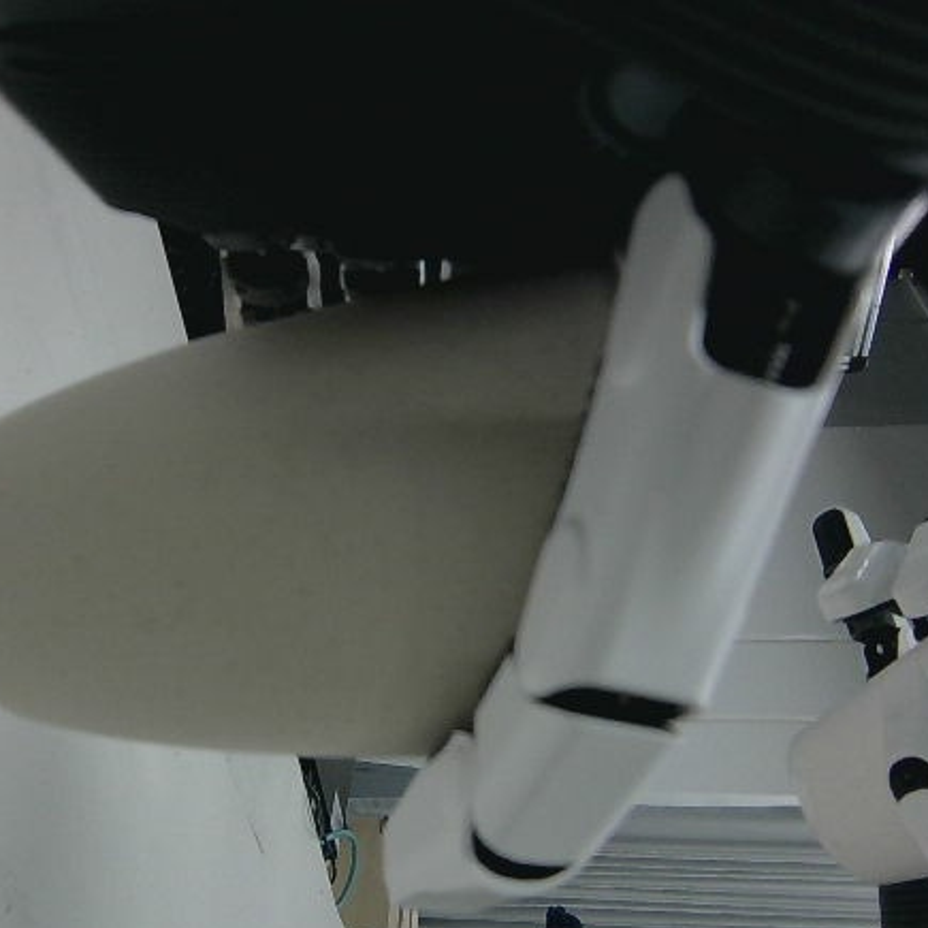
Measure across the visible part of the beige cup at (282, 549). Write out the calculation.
Real span ~ 5.5 cm
Opposite edges: (265, 327), (298, 754)
Span in the image = sqrt((298 - 265)**2 + (754 - 327)**2) = 428 px
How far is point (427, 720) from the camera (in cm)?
11.5
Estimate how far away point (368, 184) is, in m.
0.093
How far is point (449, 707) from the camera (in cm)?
11.3
